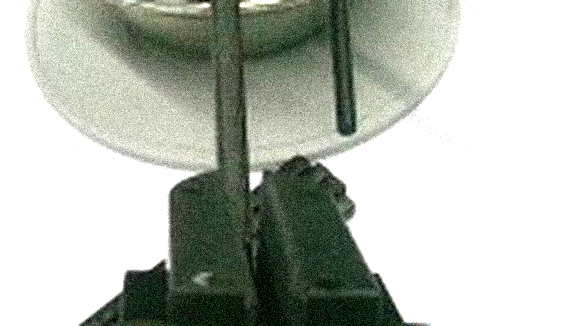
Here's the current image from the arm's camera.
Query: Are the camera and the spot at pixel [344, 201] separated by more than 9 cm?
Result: yes
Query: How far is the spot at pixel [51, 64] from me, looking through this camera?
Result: roughly 25.0 cm
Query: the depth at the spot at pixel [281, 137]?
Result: roughly 23.1 cm
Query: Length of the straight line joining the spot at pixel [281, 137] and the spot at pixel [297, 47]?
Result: roughly 4.1 cm
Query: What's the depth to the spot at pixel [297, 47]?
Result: roughly 25.5 cm
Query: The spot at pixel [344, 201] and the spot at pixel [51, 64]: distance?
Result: roughly 11.6 cm
